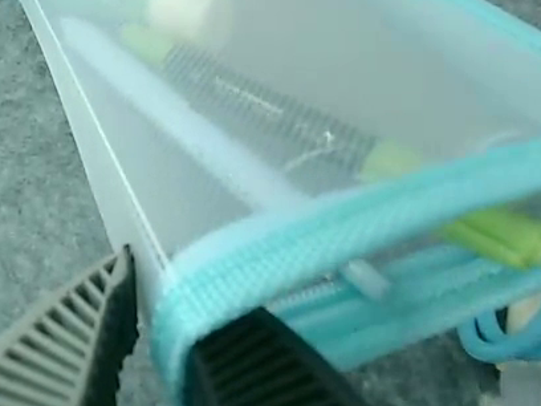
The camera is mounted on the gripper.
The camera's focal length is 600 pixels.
Find which of pixel 11,396 and pixel 159,100 lies farther from the camera. -> pixel 159,100
What's the distance from my viewpoint to pixel 345,348? A rough figure will do. -> about 128 mm
By what amount is pixel 12,284 deeper than pixel 163,173? A rough figure will do. -> about 42 mm
Give me the range from the camera to pixel 68,51. A rough figure will do. -> about 179 mm
How far does the camera sit from pixel 138,93? A rough figure will do. -> about 167 mm
